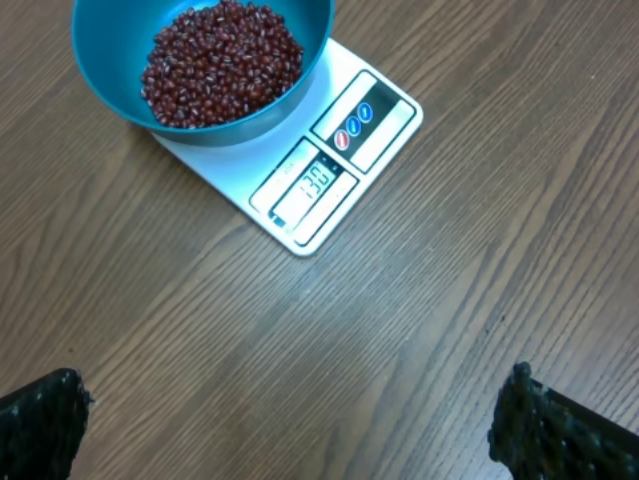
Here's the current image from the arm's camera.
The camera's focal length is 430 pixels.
Aligning the fingers with the blue bowl at [103, 60], as seen in the wrist camera, takes a vertical move of five centimetres up.
The lateral shift required before the jaws line up with the blue bowl at [103, 60] is thirteen centimetres to the left.
Along where the gripper points, the separation between its tips and the white scale at [329, 175] is twenty-five centimetres.
